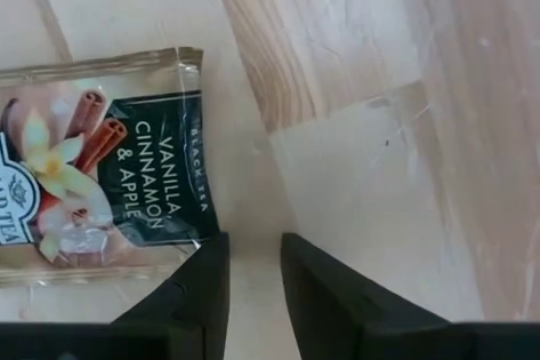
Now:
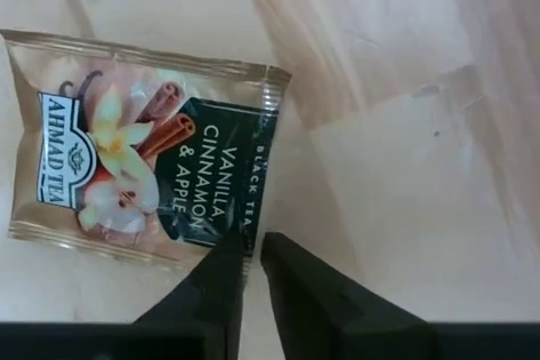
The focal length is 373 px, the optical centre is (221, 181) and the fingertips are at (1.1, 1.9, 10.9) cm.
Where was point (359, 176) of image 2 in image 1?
[316, 177]
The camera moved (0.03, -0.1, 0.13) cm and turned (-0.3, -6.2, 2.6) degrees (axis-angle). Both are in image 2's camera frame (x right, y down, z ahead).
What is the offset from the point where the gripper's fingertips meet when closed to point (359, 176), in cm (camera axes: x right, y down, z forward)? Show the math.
Same point in image 1: (316, 177)
Lens distortion: small
With the camera's turn undone = (316, 177) rotated by (0.3, 6.2, -2.6) degrees = (360, 169)
Disparity in y = 169 - 176 = -7 px, too small to triangulate
Depth ≈ 9.0 cm
Right of the camera = (x - centre x) × depth / focal length = (359 - 221) × 9.0 / 373 = 3.3 cm
Down from the camera = (y - centre y) × depth / focal length = (176 - 181) × 9.0 / 373 = -0.1 cm
From the fingertips = (right, down, depth) - fingertips = (3.3, -0.1, 9.0) - (1.1, 1.9, 10.9) = (2.2, -2.0, -1.9) cm
Between the fingers? no
